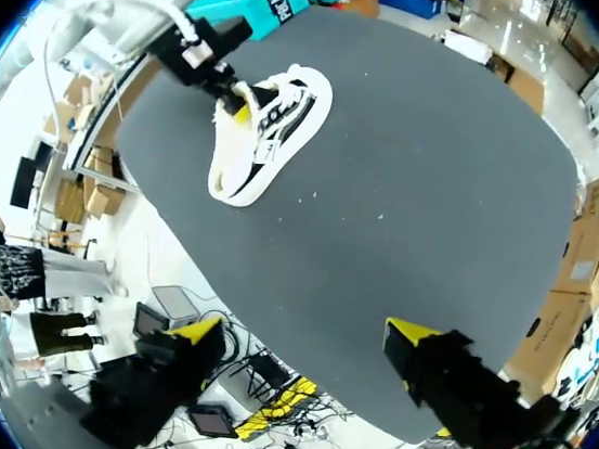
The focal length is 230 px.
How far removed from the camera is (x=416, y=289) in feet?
0.866

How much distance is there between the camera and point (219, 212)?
0.363 metres

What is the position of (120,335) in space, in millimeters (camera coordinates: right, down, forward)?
(-1630, 979, 1395)

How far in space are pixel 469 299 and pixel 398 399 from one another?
178 mm

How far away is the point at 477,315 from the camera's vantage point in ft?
0.755

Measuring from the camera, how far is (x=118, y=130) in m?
0.558

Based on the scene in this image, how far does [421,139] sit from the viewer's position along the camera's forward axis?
0.296m

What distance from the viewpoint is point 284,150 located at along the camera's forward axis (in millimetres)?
318

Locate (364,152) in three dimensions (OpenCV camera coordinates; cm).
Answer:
(9.6, -10.7, 31.6)

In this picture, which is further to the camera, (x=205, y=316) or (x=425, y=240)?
(x=205, y=316)

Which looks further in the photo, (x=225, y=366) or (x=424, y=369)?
(x=225, y=366)

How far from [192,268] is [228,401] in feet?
2.367

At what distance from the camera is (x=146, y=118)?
503 millimetres

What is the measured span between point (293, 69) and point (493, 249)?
402 mm

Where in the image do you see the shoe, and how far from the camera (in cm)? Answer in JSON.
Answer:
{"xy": [267, 132], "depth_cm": 28.0}

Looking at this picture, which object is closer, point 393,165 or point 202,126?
point 393,165

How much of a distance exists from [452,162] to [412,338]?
1.020 feet

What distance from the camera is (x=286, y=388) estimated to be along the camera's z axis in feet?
3.039
